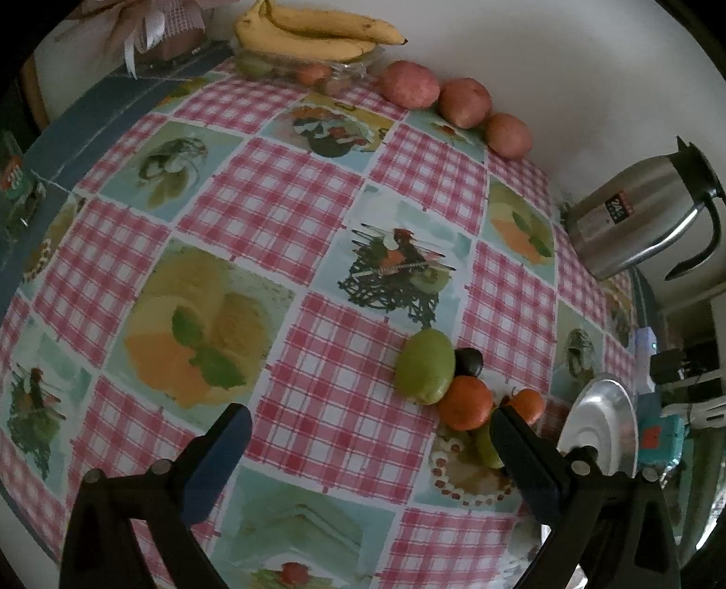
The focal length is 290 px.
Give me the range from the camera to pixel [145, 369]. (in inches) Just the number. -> 6
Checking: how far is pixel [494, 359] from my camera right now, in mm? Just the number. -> 226
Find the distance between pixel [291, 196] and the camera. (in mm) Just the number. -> 228
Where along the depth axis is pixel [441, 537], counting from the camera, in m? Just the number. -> 0.16
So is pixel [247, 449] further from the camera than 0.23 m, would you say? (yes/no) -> no
